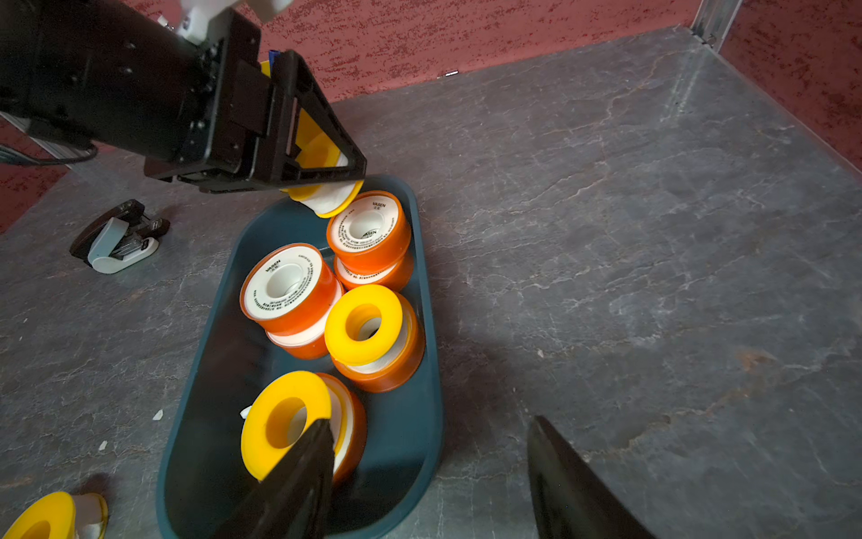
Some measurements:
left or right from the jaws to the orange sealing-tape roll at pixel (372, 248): left
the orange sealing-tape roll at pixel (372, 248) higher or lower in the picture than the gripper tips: higher
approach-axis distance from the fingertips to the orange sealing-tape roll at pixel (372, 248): 0.160 metres
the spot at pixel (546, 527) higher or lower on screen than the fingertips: lower
